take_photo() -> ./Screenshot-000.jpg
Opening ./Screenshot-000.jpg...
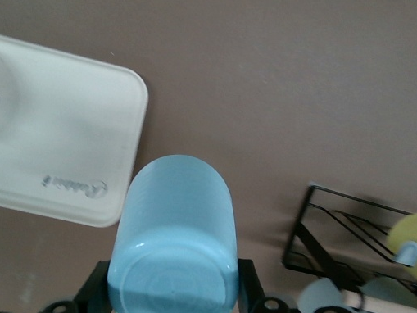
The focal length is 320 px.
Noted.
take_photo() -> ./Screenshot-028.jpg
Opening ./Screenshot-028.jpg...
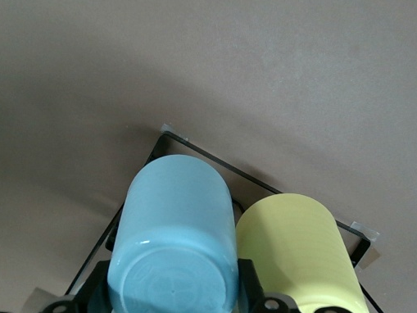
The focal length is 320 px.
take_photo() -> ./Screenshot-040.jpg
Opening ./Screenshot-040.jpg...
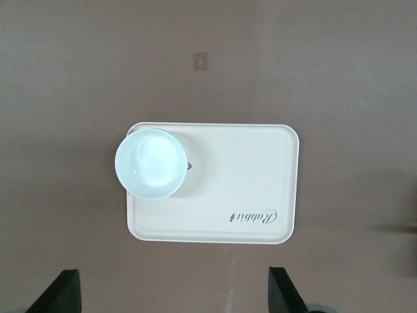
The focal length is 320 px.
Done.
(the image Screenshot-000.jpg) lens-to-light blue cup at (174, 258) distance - 130 mm
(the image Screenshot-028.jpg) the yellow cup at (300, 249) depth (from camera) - 181 mm
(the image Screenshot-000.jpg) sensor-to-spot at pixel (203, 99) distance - 419 mm
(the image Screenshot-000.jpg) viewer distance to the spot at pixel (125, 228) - 145 mm
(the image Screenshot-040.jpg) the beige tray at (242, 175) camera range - 576 mm
